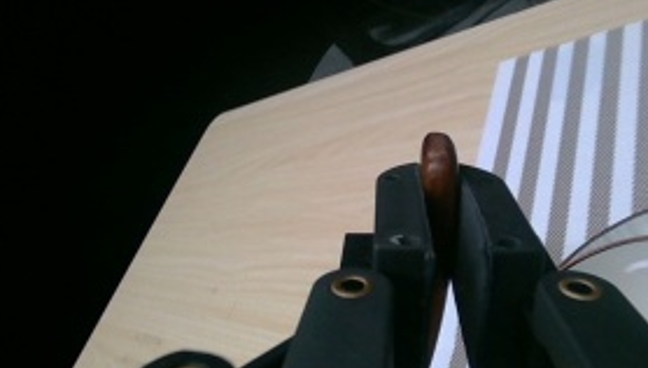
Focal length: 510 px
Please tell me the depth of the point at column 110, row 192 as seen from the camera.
1252mm

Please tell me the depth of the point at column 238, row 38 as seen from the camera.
1499mm

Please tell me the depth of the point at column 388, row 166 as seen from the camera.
410mm

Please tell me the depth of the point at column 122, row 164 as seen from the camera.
1278mm

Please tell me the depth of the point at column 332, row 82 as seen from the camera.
561mm

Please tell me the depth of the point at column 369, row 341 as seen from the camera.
61mm

